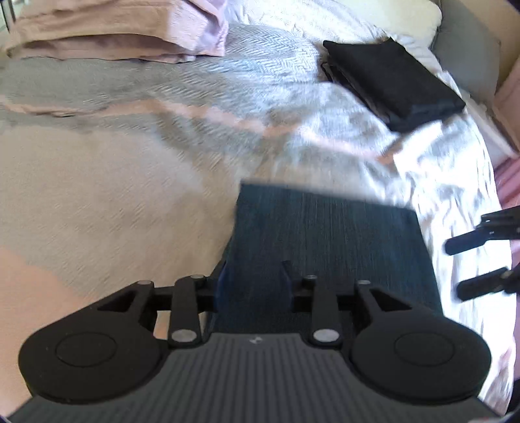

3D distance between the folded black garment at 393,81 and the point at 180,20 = 16.6 in.
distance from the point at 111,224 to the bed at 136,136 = 4.9 in.
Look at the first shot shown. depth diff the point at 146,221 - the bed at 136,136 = -1.6 in.
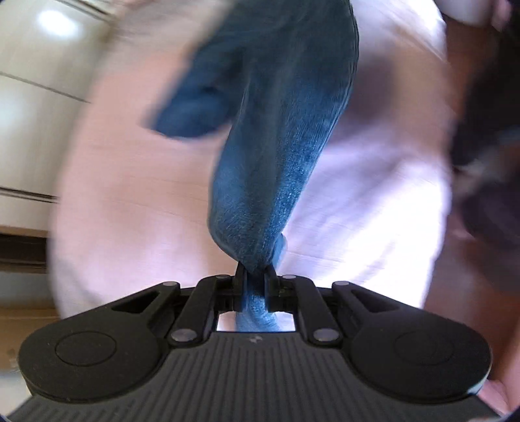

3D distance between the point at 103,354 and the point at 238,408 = 1.6 in.
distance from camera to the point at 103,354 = 1.9 in.
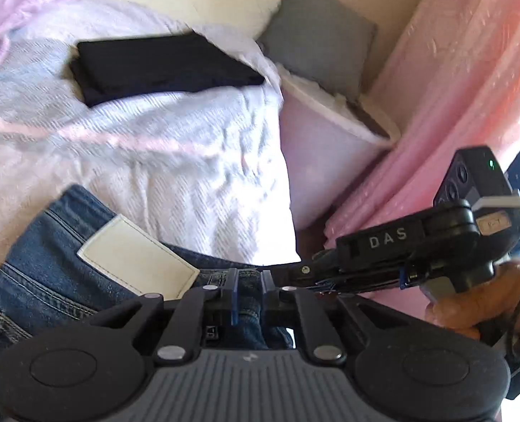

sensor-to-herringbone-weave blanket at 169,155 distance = 13.3 in.
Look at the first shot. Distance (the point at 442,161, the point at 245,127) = 13.3 in.
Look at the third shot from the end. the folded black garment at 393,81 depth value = 14.6 in.
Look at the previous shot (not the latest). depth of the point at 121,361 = 1.9 in.
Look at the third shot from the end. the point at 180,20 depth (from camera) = 12.5 in.
